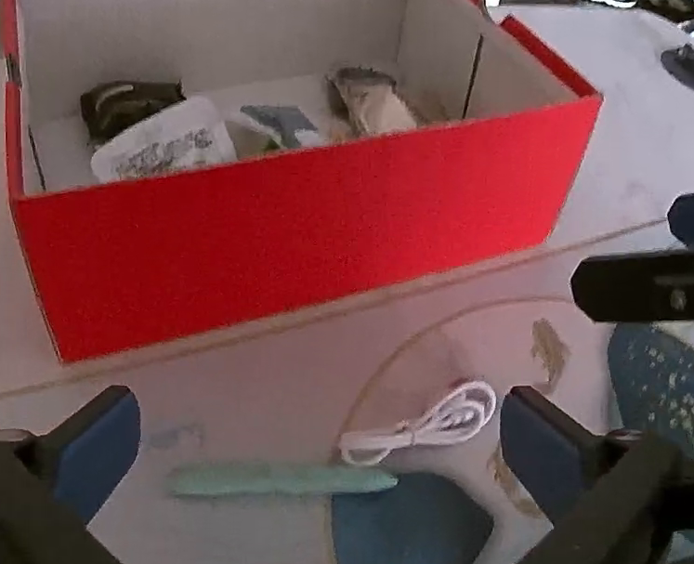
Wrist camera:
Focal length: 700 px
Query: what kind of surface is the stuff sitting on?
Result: A pale surface with a printed pattern
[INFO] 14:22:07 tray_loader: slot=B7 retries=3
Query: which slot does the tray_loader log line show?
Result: B7
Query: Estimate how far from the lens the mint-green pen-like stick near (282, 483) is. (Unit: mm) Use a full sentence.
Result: The mint-green pen-like stick near (282, 483) appears at a camera distance of 276 mm.
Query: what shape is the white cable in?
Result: It's folded into a bundle of narrow loops, pinched in the middle.
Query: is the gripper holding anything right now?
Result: No, nothing
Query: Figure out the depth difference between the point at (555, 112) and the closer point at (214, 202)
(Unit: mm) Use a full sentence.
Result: How much farther the point at (555, 112) is than the point at (214, 202) from the camera: 43 mm.
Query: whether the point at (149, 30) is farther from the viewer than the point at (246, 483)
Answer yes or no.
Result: yes
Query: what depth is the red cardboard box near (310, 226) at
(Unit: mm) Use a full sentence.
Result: Along the camera's viewing axis, the red cardboard box near (310, 226) is 297 mm out.
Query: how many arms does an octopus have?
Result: An octopus has eight arms.
